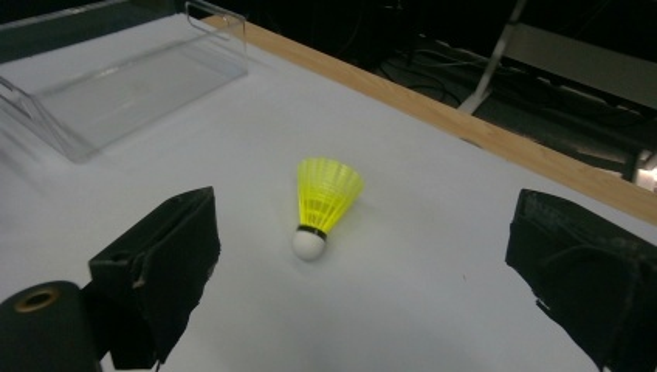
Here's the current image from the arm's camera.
- the small rounded white cap at (307, 247) breadth (cm): 2.8
- the small rounded white cap at (307, 247) z-depth (cm): 27.3
